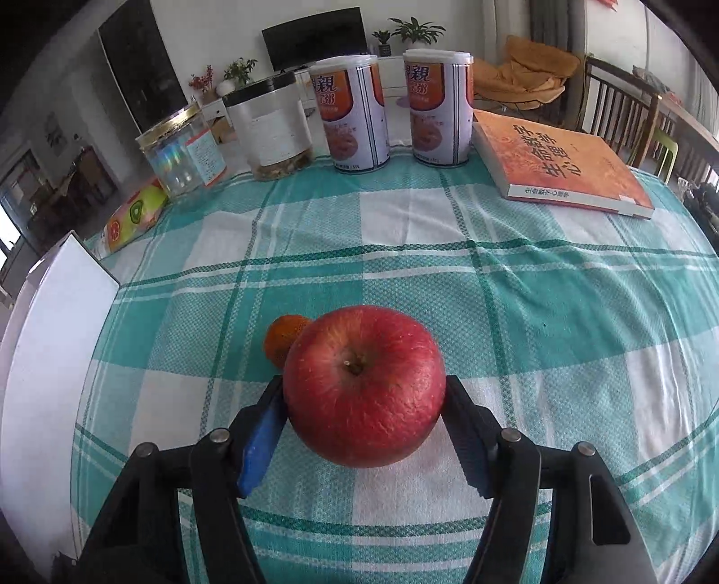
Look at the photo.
Prompt: In a list sorted by decreasing x-coordinate, would an object exactly at the image centre come after or before the orange book?
Response: After

Prompt: If a horizontal line swept down the image from its top edge, which would it touch first, the orange book or the red apple?
Response: The orange book

Prompt: If I exchange the positions of the small orange at [286, 329] and the orange book, which way does the orange book travel in this photo, right or left?
Response: Left

